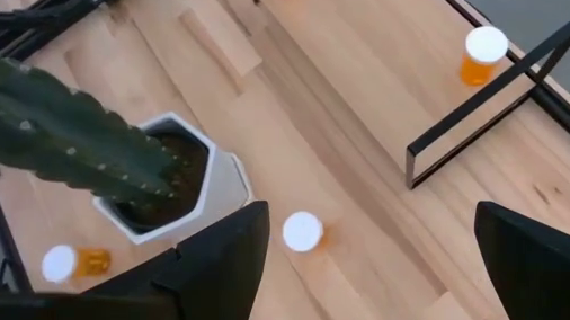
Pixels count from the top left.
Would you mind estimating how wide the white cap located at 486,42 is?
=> 44 millimeters.
